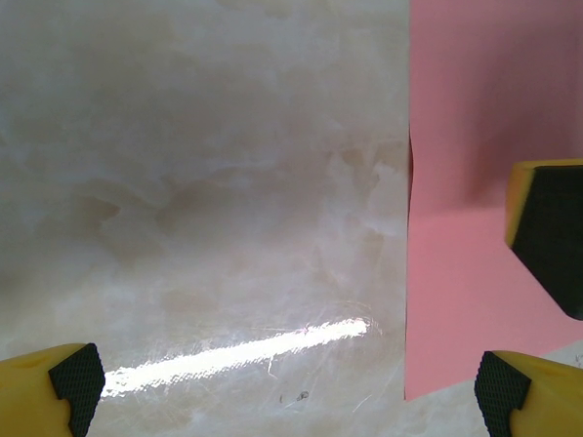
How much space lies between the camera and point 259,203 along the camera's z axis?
0.143m

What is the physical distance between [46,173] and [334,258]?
0.107 metres

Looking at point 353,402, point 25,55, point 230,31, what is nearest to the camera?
point 25,55

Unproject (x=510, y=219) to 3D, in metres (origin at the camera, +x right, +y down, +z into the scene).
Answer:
(0.091, 0.001, 0.160)

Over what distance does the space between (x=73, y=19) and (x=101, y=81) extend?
0.061ft

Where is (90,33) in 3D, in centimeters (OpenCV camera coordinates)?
(-6.1, -5.6, 11.5)

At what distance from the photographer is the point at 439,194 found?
7.05 inches

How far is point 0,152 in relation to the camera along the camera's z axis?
4.30 inches

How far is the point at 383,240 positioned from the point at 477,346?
89 millimetres

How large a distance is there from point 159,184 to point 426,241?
0.120 metres

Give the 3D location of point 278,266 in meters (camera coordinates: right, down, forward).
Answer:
(-0.005, 0.019, 0.150)

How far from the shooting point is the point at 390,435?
0.184 m

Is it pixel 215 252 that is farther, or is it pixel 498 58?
pixel 498 58

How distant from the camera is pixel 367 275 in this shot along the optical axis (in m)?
0.167

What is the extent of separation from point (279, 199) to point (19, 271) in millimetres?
88

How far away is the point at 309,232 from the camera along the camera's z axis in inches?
6.04

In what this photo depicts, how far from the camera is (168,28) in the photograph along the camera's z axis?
0.124 meters

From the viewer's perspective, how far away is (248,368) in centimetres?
14.9

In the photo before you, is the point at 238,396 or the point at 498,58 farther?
the point at 498,58

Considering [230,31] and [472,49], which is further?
[472,49]

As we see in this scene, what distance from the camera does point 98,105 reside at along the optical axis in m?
0.118

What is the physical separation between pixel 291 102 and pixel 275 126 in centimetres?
1.1

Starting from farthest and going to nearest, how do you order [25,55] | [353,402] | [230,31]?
1. [353,402]
2. [230,31]
3. [25,55]
